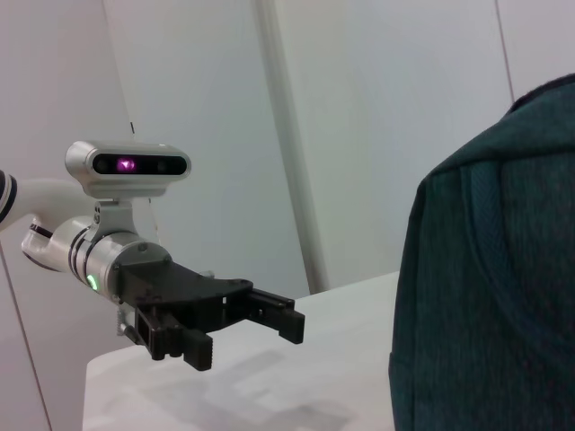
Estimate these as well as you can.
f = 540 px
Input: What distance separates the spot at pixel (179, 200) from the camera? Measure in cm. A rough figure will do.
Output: From where the picture was taken, the spot at pixel (179, 200) is about 133 centimetres away.
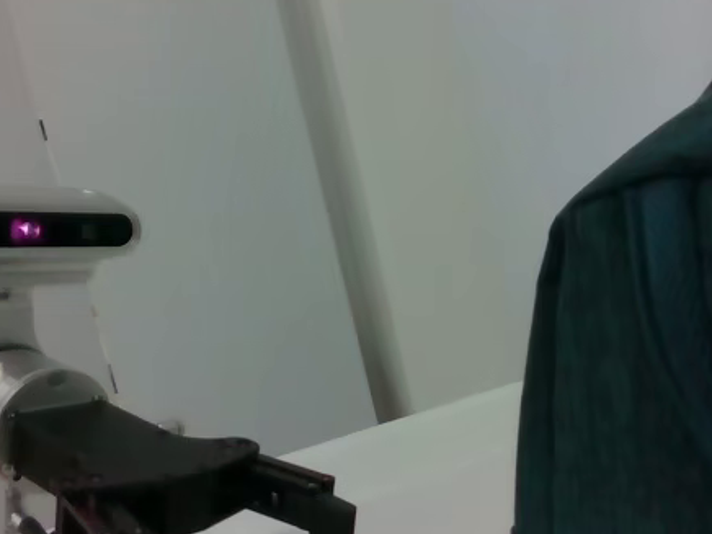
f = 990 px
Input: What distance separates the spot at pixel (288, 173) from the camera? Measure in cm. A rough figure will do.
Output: From where the picture was taken, the spot at pixel (288, 173) is about 135 centimetres away.
